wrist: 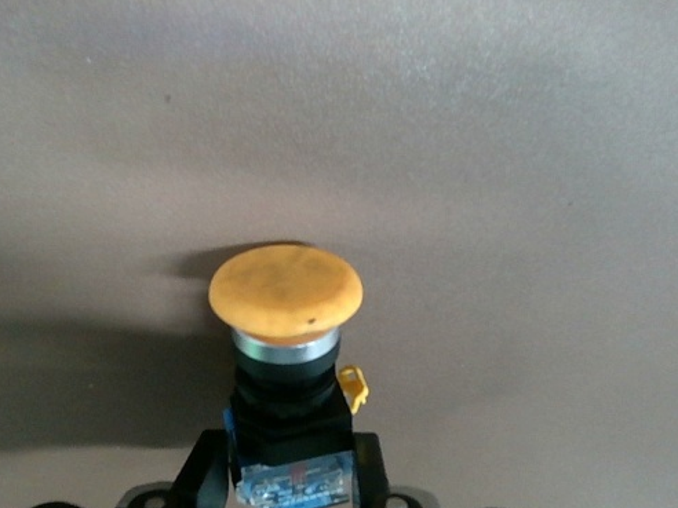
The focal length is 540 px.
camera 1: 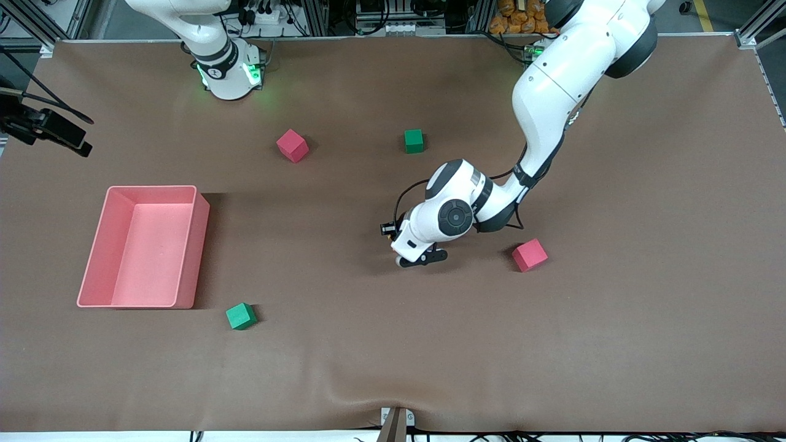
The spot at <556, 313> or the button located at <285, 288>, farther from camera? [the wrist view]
The spot at <556, 313>
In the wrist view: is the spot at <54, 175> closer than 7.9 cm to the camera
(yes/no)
No
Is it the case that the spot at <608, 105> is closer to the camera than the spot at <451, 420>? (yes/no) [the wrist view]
Yes
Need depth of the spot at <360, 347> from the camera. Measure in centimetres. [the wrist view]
Approx. 17.0 cm
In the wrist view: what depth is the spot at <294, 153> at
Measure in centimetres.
Approx. 13.8 cm
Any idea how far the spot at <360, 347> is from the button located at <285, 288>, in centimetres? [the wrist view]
Approx. 5.0 cm
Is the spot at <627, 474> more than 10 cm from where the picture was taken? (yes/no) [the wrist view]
Yes
